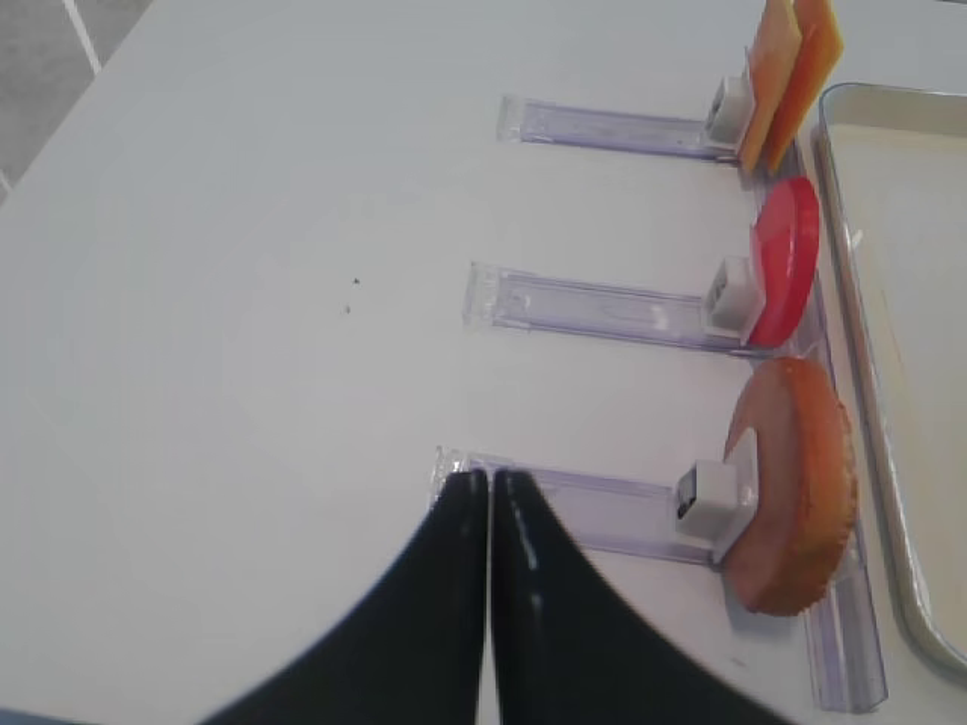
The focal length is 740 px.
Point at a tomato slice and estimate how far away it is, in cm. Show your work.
Pixel: (787, 227)
Edges: (782, 344), (787, 181)
Apparent size = √((787 − 782)² + (344 − 181)²) = 163 px
Actual size ≈ 7.3 cm
Depth = focal length × actual size ÷ apparent size = 740 × 7.3 ÷ 163 = 33.1 cm
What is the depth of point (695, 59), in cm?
49.7
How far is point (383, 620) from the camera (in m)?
0.074
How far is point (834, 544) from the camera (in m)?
0.228
